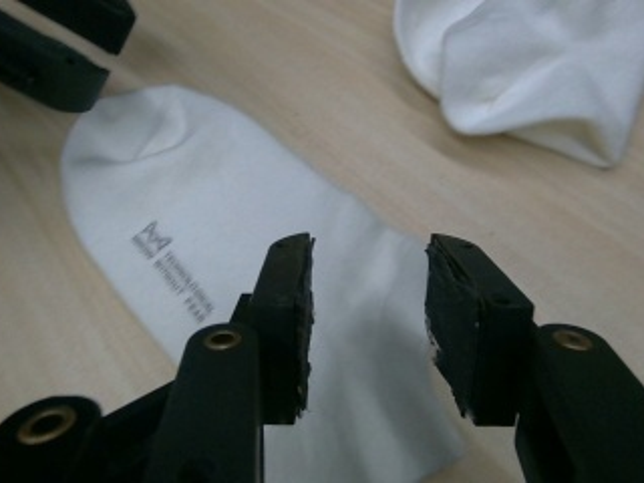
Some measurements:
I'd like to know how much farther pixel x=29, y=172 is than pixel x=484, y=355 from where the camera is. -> about 112 millimetres
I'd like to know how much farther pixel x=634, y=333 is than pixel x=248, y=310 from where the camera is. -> about 57 millimetres
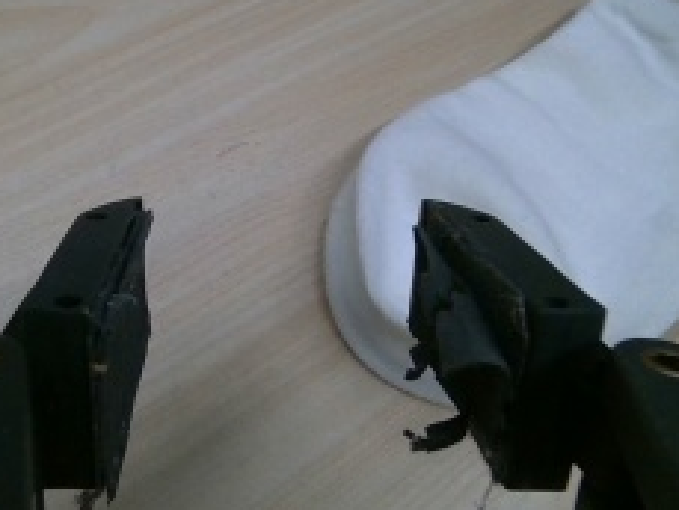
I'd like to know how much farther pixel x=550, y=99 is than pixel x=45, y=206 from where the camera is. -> about 68 millimetres
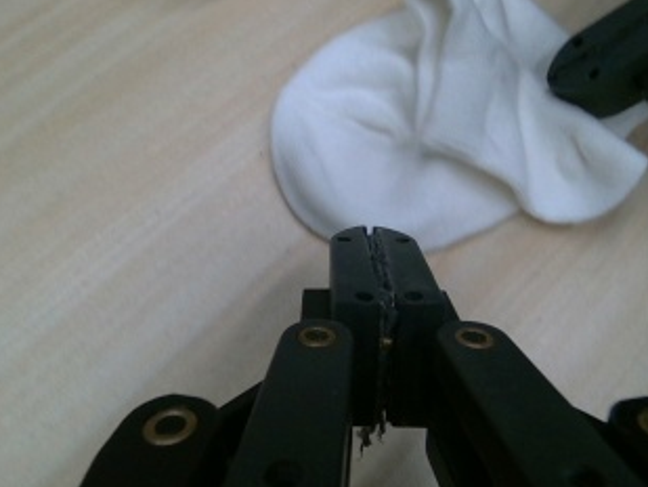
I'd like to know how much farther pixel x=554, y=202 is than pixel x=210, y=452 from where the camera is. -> about 76 millimetres
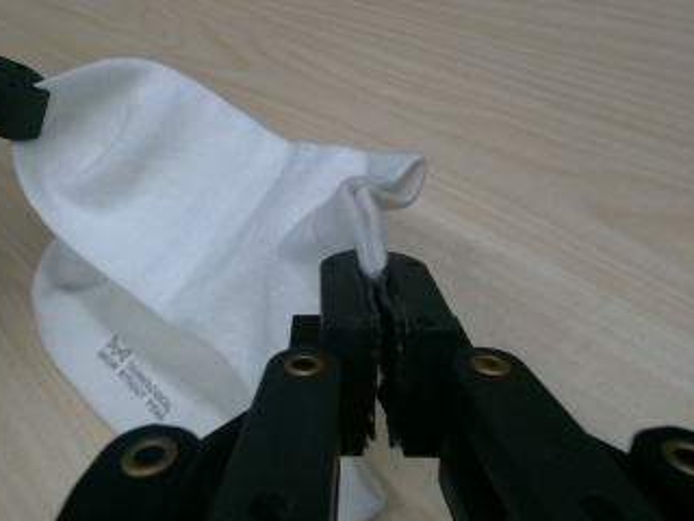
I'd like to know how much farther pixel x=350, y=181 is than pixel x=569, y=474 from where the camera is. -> about 61 millimetres
